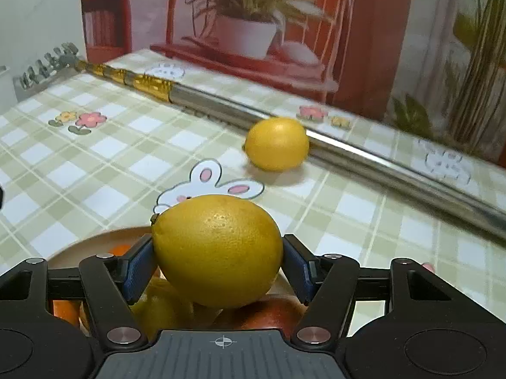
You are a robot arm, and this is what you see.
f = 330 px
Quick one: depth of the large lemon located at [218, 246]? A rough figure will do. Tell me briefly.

5 in or so.

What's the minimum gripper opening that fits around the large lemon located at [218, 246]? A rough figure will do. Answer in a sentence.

It's about 2 in across.

